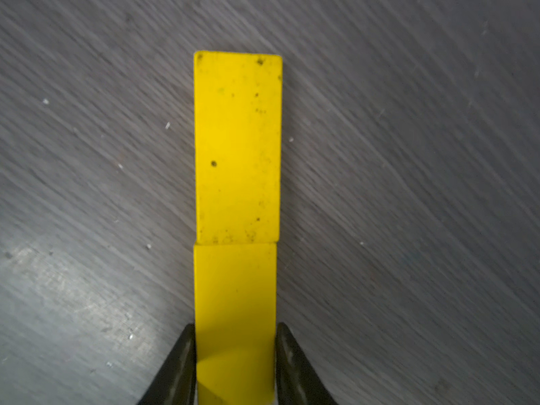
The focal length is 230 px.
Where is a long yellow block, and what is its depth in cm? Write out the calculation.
Pixel: (237, 80)
Edge pixels: (196, 228), (278, 228)
Span in pixels = 278 - 196 = 82 px
Actual span ≈ 2.9 cm
Distance = focal length × actual span / span in pixels = 230 × 2.9 / 82 = 8.1 cm
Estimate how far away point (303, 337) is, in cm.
10.1
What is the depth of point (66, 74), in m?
0.084
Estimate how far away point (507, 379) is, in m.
0.114
